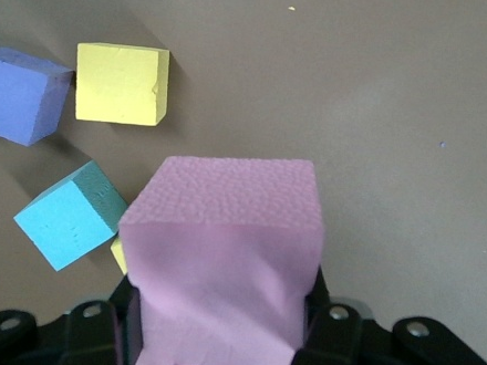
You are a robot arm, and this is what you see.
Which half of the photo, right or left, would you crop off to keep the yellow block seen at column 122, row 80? right
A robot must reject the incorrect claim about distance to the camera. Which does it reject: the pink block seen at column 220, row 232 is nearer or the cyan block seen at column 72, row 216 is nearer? the cyan block is nearer
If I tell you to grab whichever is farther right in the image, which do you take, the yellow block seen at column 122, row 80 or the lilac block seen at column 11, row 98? the yellow block
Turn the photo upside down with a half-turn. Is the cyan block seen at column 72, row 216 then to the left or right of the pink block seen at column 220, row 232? right
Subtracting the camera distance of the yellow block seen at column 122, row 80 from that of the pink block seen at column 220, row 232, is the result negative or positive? negative
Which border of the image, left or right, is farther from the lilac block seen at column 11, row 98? right
